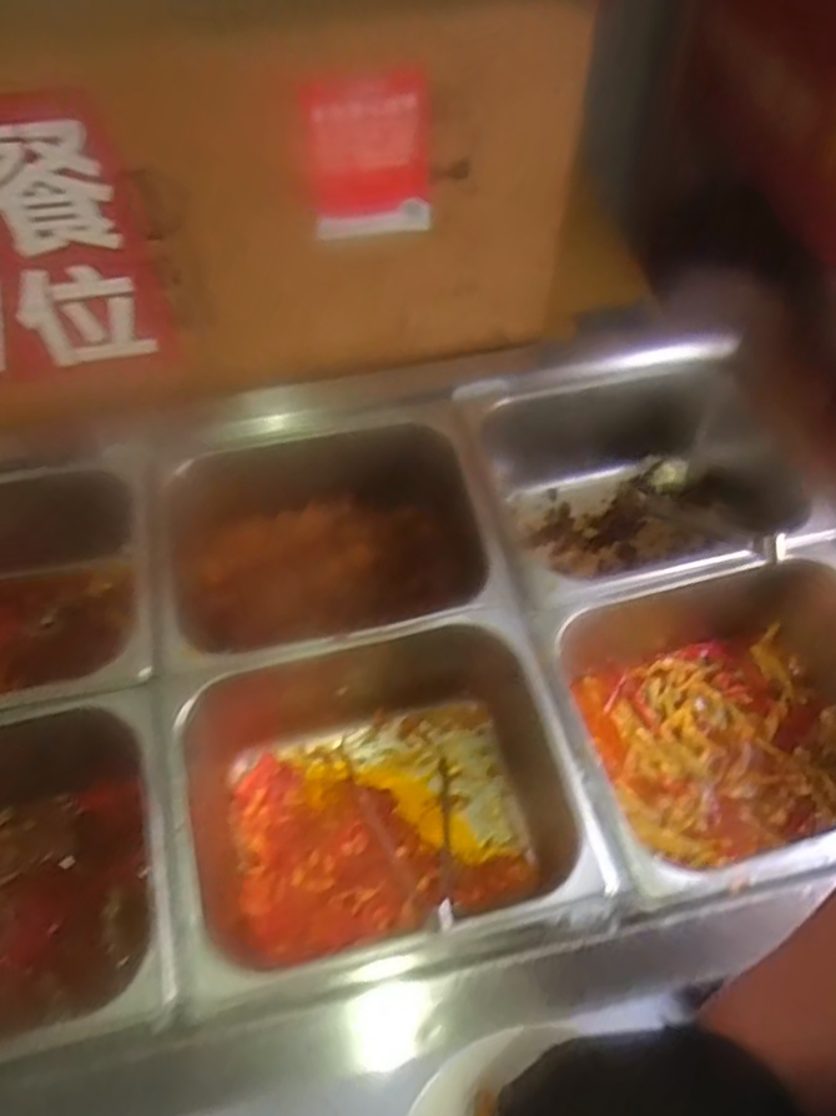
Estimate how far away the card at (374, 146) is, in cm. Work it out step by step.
Endpoints: (368, 75), (368, 237)
True span ≈ 14.3 cm
Span in the image = 237 - 75 = 162 px
Focal length ≈ 820 px
Distance from the camera = focal length × true span / span in the image = 820 × 14.3 / 162 = 72.4 cm
